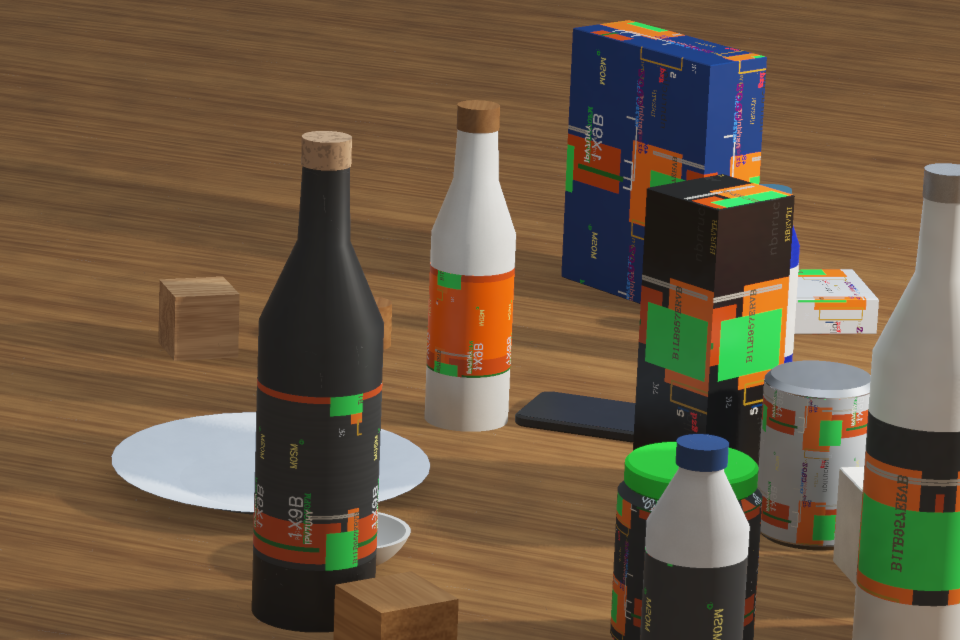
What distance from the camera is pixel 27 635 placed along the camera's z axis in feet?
7.665

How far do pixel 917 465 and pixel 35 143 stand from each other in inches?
55.49

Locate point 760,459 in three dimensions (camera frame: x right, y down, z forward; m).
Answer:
(0.185, 0.092, 2.553)

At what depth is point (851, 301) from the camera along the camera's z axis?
3.025 m

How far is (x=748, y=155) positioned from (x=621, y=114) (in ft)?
0.360

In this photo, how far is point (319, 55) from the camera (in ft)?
12.900

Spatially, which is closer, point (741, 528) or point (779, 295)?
point (741, 528)

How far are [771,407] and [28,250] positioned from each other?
0.861m

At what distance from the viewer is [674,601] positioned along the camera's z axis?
7.284 feet

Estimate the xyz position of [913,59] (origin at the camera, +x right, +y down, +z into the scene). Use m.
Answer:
(0.450, -0.270, 4.027)

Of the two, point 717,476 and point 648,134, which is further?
point 648,134

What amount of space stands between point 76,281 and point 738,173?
533mm

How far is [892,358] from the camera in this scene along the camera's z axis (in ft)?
7.560

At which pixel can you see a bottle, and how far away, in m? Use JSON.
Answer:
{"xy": [471, 285], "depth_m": 2.725}

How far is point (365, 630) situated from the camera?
2265 mm

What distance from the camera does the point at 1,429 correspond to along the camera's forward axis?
2.718 metres

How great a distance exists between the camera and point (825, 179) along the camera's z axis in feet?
11.528
